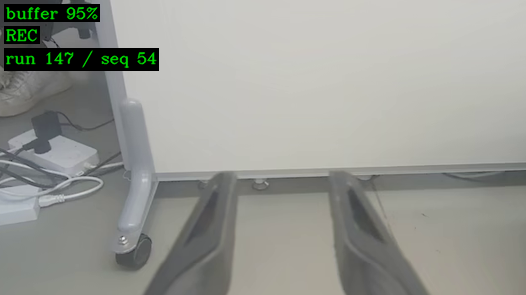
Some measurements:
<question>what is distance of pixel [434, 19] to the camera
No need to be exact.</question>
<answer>Around 69 cm.</answer>
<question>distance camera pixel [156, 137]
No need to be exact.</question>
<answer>Around 79 cm.</answer>
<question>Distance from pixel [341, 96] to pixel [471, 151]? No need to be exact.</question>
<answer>Around 33 cm.</answer>
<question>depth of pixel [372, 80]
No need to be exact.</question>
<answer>Around 74 cm.</answer>
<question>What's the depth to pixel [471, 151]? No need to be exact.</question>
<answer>Around 84 cm.</answer>
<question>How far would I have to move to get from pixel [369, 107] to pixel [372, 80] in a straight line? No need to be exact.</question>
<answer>Around 5 cm.</answer>
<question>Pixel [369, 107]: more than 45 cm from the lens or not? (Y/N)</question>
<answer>Y.</answer>
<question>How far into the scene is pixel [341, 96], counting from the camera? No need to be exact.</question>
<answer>Around 76 cm.</answer>
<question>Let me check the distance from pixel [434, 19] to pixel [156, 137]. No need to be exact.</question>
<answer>Around 55 cm.</answer>
